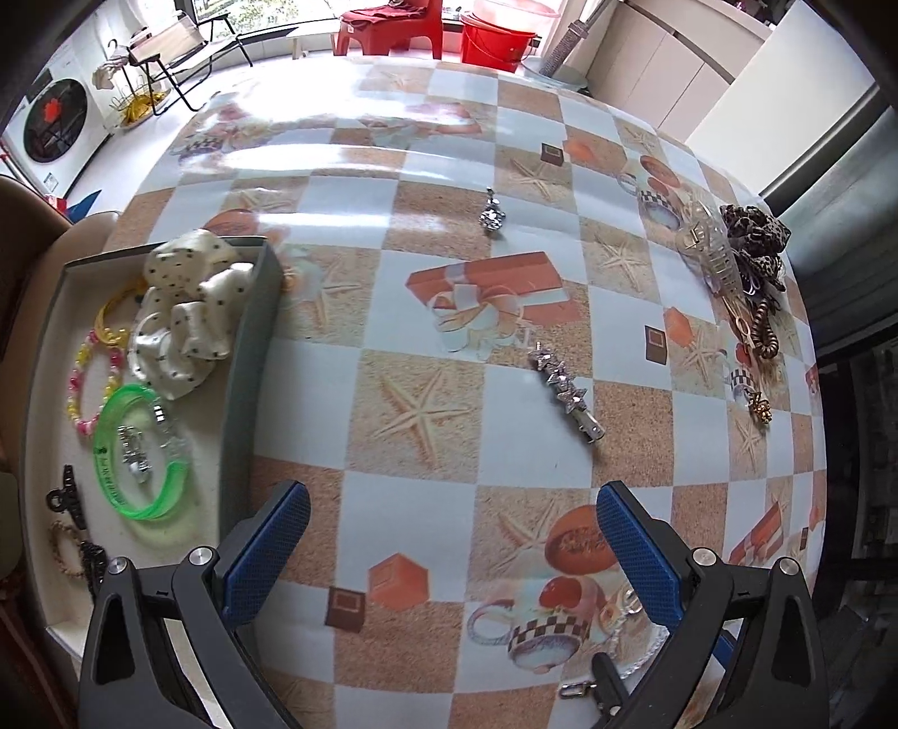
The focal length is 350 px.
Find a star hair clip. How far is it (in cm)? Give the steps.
Pixel: (544, 358)
Opposite edges: (536, 342), (601, 438)
Apparent size = √((601 − 536)² + (438 − 342)²) = 116 px
Actual size ≈ 6.5 cm
Distance = focal length × actual size ÷ apparent size = 350 × 6.5 ÷ 116 = 19.6 cm
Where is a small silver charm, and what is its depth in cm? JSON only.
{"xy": [494, 216], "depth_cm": 21.1}
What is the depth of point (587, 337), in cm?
20.1
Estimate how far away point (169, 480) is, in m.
0.129
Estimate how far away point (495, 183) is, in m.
0.222
